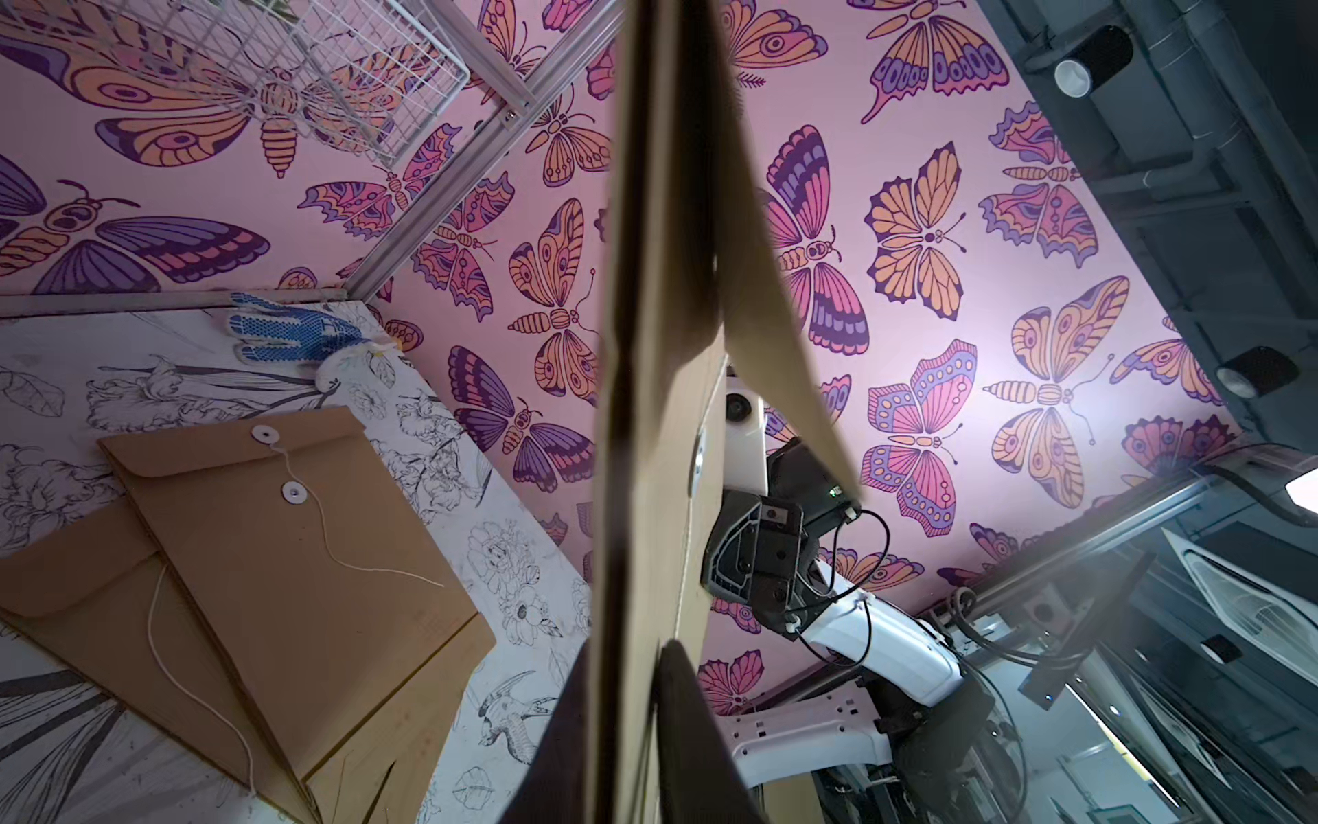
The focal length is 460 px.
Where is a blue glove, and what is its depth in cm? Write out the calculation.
Location: (285, 333)
Edge pixels: (289, 362), (302, 308)
Apparent span = √((302 − 289)² + (362 − 308)²) = 56 px
Physical span ≈ 7.1 cm
Depth = focal length × physical span ÷ apparent span = 460 × 7.1 ÷ 56 = 58.3 cm
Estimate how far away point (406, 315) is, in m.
0.80
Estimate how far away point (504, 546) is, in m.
0.70
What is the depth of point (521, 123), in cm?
69.3
